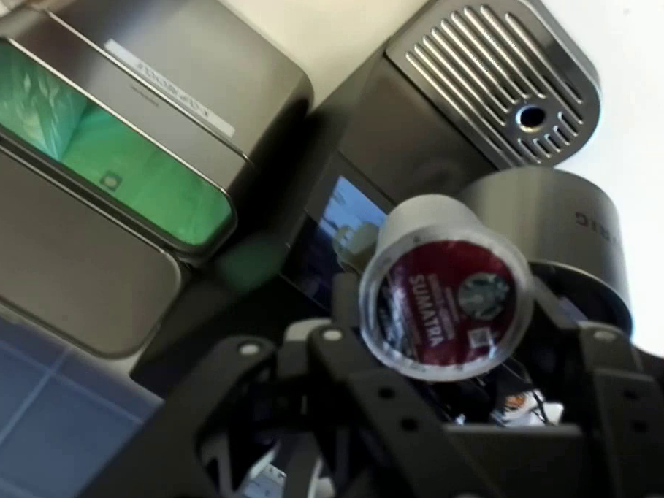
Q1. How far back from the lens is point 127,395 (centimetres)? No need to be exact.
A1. Point 127,395 has a depth from the camera of 55 centimeters.

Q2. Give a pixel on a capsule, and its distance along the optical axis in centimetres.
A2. 440,302, 15 centimeters

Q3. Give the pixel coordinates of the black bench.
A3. I don't see a black bench.

